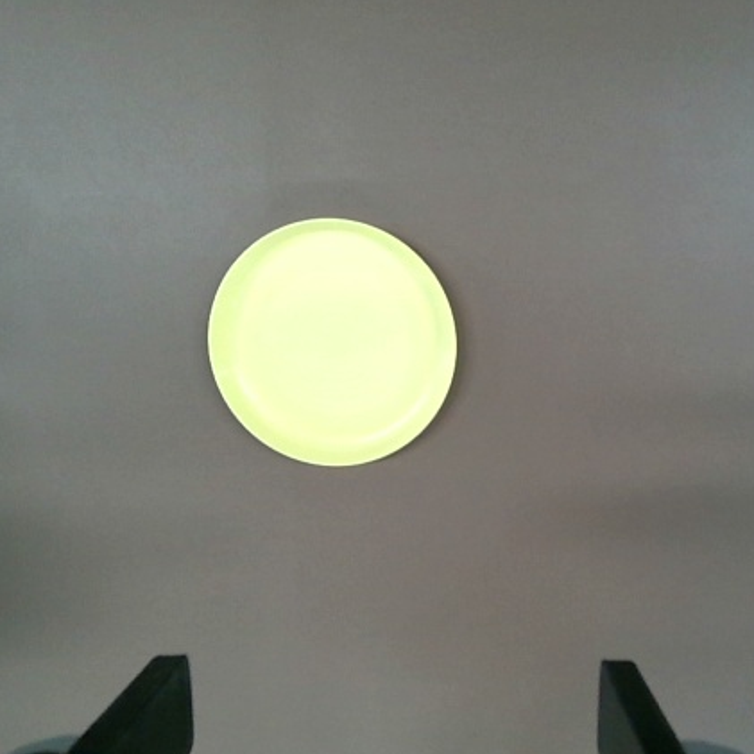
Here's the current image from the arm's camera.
Planning a pinch grasp: is the yellow plate narrower than the 86 millimeters finger gap?
A: No
B: Yes
=> A: No
Give me the depth of the yellow plate.
A: 520 millimeters
B: 260 millimeters
=> A: 520 millimeters
